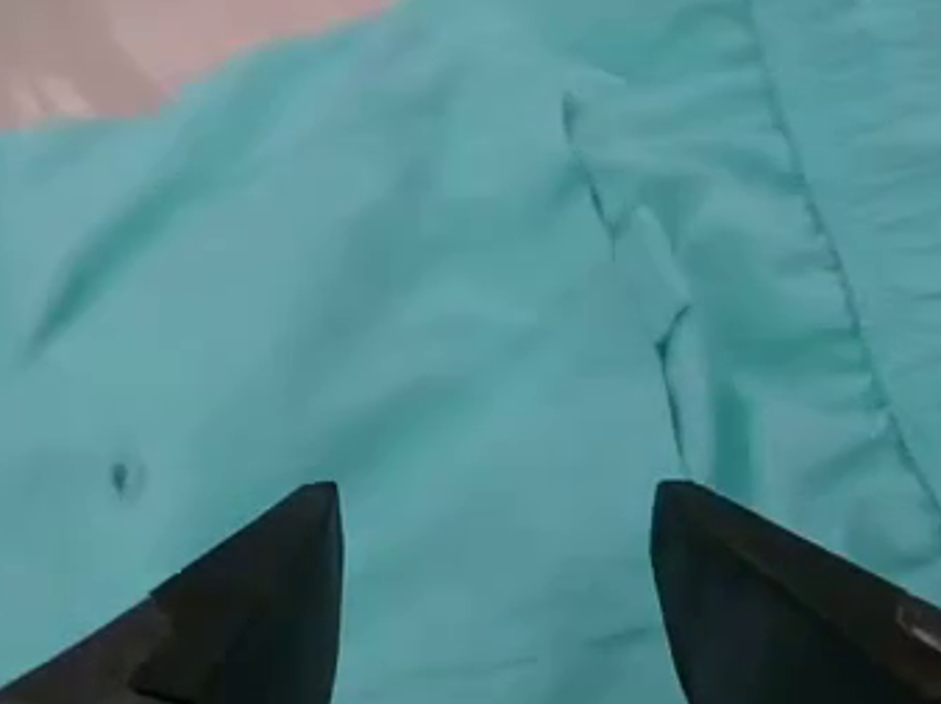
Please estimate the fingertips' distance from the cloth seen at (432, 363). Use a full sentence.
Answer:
From the fingertips, the distance to the cloth seen at (432, 363) comes to 14.0 cm.
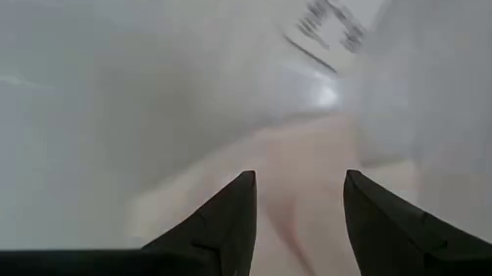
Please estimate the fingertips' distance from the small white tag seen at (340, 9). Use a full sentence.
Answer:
From the fingertips, the distance to the small white tag seen at (340, 9) comes to 9.5 cm.
